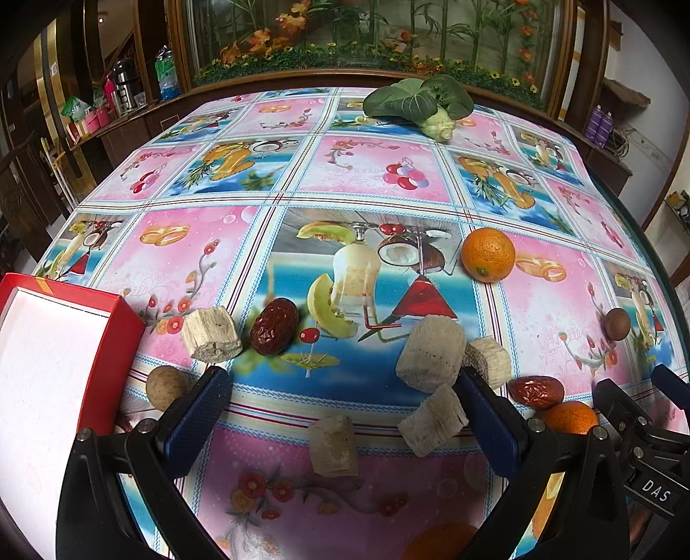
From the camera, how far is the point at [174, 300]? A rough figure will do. 0.14 metres.
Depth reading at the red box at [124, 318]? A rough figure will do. It's about 0.10 metres away.
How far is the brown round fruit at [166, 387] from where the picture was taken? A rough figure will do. Maybe 0.09 metres.
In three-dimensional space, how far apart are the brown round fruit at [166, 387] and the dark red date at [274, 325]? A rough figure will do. I'd say 0.06 metres.
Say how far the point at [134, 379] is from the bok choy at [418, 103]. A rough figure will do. 0.37 metres or so.
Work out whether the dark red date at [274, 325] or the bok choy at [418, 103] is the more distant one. The bok choy, by depth.
